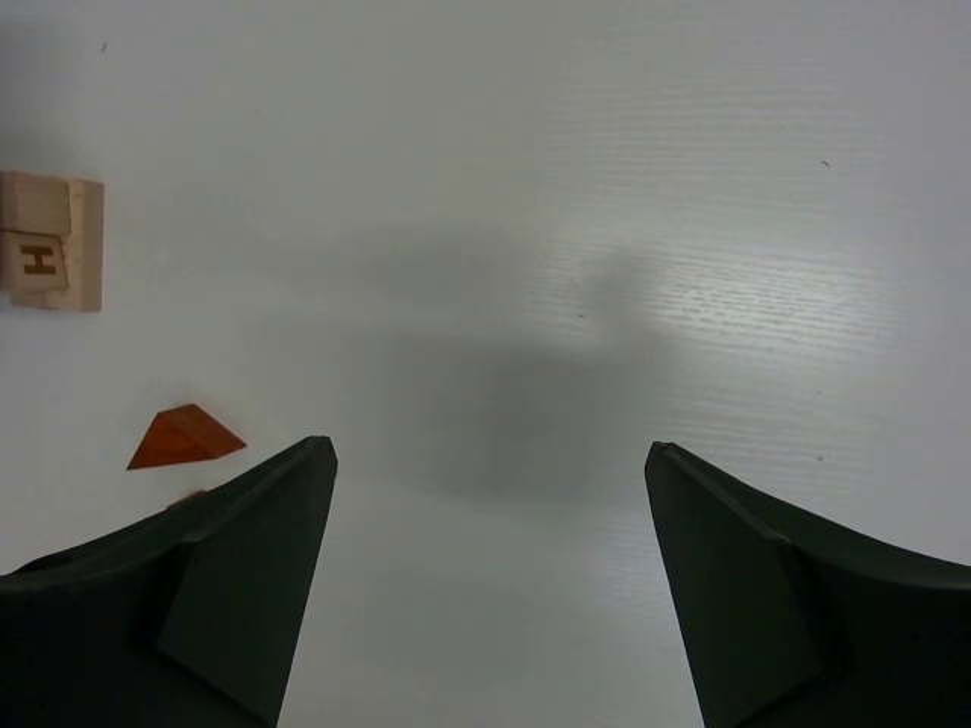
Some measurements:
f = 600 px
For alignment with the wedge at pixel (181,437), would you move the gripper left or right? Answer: Easy: left.
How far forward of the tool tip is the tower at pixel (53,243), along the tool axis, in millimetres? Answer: 188 millimetres from the fingertips.
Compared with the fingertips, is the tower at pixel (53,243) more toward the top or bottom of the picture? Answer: The tower at pixel (53,243) is nearer the top of the picture than the fingertips.
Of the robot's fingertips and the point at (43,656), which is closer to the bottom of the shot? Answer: The point at (43,656) is nearer the bottom of the shot than the robot's fingertips.
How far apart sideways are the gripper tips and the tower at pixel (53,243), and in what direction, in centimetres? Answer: Looks like 24.0 centimetres to the left.
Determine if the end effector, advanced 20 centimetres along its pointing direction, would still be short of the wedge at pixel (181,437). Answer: no
